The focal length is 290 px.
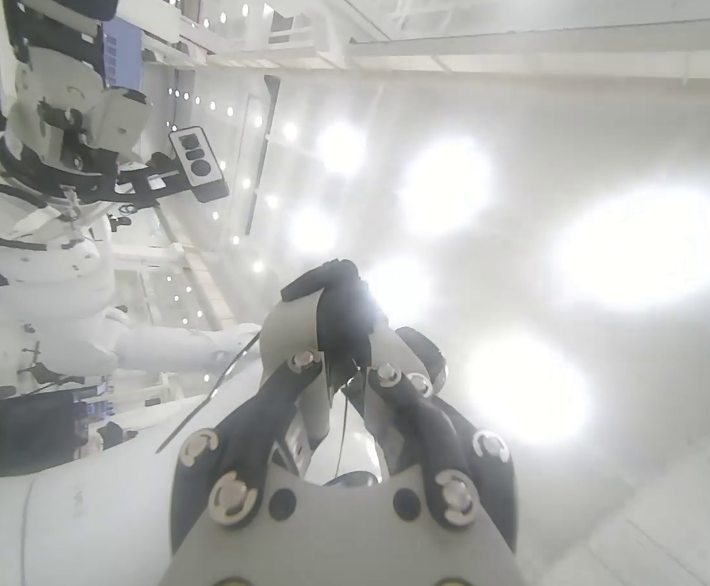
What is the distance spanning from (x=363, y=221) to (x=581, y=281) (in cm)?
219.4

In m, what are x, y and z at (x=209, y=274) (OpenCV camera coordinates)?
(-3.116, -0.380, 6.128)

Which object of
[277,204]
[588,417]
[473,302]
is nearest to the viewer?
[588,417]

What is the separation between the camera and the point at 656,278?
1560 millimetres

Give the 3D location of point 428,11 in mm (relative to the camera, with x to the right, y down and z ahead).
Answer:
(639, -2444, 2583)

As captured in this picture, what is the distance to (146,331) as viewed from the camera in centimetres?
48.0

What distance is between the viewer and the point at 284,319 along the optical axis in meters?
0.122

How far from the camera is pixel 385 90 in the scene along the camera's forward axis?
3.092 metres

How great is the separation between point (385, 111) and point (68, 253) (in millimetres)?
3417

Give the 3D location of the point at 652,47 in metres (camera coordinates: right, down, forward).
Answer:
(1.395, -1.149, 1.400)

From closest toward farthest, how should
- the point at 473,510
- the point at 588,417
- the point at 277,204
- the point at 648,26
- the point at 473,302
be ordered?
the point at 473,510 → the point at 648,26 → the point at 588,417 → the point at 473,302 → the point at 277,204

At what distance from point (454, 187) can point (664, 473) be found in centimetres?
225.8

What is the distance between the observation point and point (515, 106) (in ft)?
7.279

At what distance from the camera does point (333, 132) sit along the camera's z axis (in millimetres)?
3739

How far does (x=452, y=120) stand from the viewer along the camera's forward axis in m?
2.607

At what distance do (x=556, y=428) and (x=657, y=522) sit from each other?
567 millimetres

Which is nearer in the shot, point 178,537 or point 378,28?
point 178,537

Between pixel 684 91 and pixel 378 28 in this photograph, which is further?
pixel 378 28

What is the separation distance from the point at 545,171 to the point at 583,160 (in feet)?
0.691

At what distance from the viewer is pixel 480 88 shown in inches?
94.44

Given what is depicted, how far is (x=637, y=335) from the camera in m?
1.725

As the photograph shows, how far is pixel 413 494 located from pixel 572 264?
2.287 meters

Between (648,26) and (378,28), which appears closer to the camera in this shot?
(648,26)
